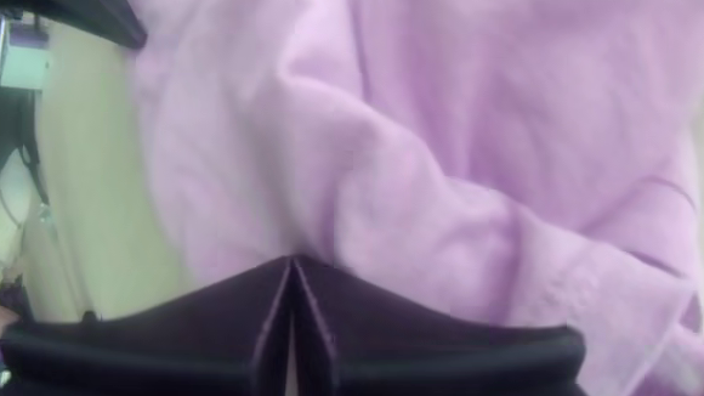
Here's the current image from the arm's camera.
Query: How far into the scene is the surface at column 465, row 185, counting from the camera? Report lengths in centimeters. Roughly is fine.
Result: 8 centimeters
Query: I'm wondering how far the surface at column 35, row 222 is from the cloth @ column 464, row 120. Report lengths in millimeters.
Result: 549 millimeters
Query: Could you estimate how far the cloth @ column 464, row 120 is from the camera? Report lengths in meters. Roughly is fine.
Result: 0.09 meters
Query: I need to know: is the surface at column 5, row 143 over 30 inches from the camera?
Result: yes
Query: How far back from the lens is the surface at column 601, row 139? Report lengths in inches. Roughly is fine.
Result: 3 inches
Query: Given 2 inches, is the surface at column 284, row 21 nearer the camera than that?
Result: no
